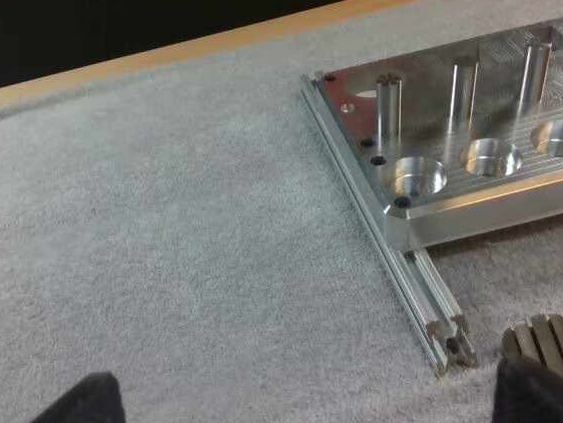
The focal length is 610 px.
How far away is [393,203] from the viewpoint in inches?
14.93

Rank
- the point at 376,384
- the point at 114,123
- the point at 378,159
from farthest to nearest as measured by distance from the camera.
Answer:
1. the point at 114,123
2. the point at 378,159
3. the point at 376,384

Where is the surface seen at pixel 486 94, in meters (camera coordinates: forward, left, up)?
(0.451, -0.150, 0.085)

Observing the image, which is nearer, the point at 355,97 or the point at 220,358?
the point at 220,358

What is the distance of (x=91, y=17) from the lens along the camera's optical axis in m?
0.897

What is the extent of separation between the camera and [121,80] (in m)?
0.646

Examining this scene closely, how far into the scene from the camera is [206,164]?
1.709 ft

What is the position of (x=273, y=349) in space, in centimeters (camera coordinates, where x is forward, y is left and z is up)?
(37.5, 0.5, -8.5)

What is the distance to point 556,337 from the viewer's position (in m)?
0.321

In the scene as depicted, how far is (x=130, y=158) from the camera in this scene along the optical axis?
0.541 metres

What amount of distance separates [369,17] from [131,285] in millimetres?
418

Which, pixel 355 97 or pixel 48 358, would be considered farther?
pixel 355 97

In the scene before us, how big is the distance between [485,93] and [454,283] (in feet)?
0.489

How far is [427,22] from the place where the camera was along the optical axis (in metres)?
0.657

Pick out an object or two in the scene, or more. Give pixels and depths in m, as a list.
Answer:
- ribbed olive block (547, 336): 0.321 m

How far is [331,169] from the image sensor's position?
495 millimetres

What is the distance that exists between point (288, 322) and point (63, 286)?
167mm

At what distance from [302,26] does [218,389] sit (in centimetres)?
45.9
